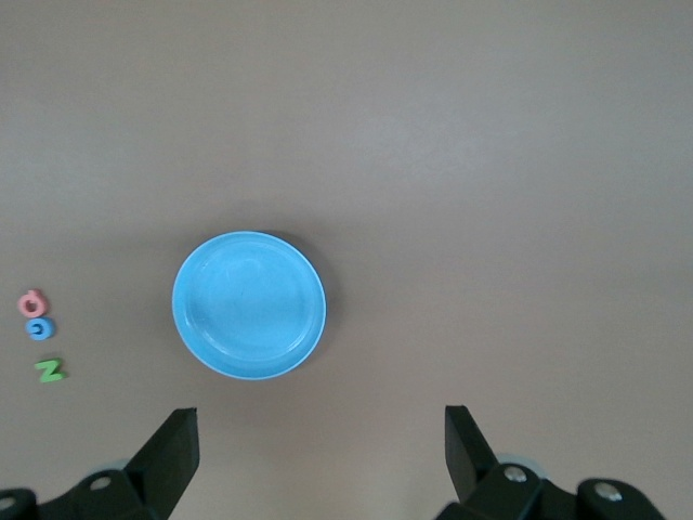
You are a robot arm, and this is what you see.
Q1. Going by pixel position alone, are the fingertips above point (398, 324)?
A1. No.

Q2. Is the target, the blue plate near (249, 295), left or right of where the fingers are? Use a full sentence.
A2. Horizontally, the blue plate near (249, 295) is offset from the gripper to the left.

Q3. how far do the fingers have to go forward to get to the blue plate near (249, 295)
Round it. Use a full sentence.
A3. Looking down the gripper's axis, the fingertips are behind the blue plate near (249, 295) by 39 cm.

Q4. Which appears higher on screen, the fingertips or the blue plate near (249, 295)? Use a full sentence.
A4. In the shot, the blue plate near (249, 295) appears higher than the fingertips.

